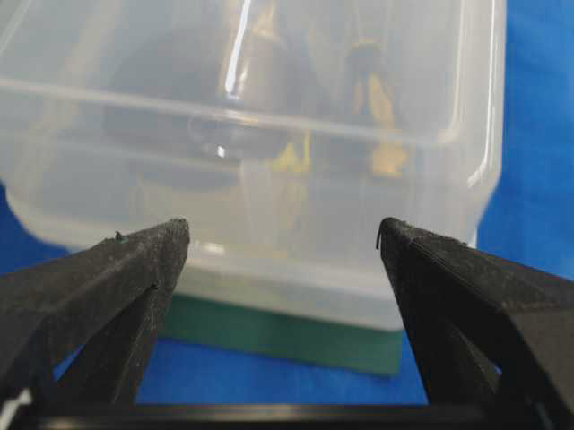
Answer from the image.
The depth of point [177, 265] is 0.157 metres.
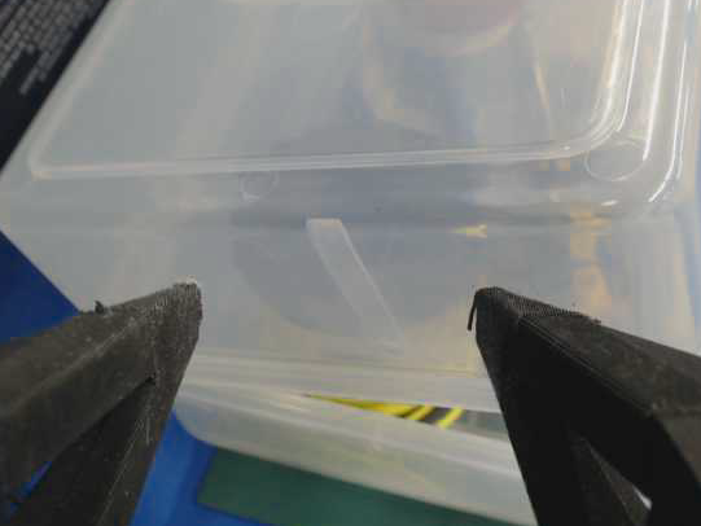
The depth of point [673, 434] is 0.090 metres.
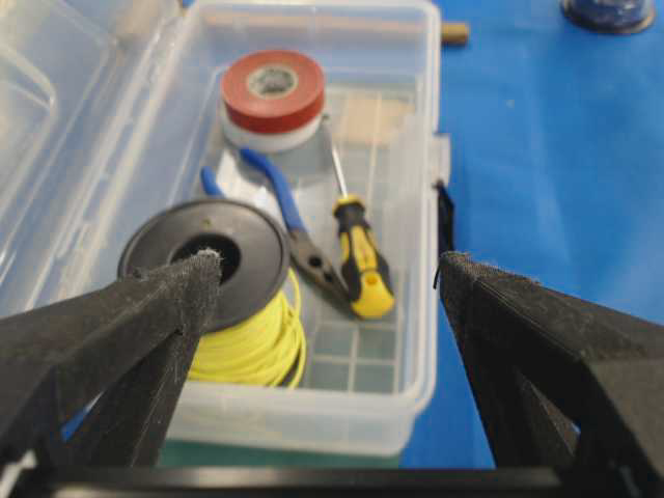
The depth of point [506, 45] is 0.559 metres.
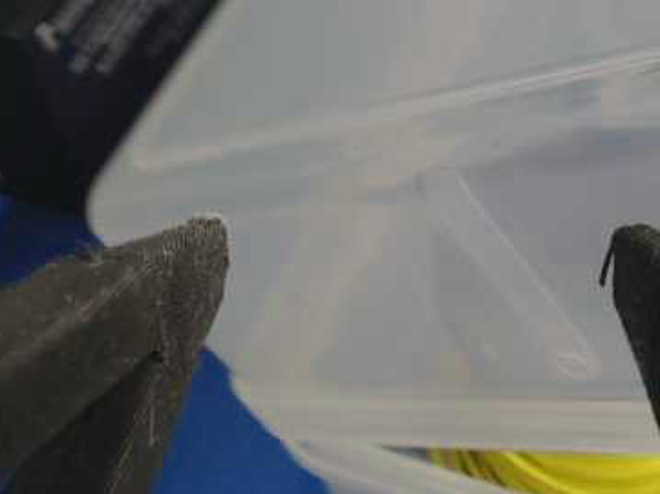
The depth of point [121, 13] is 0.345 metres.
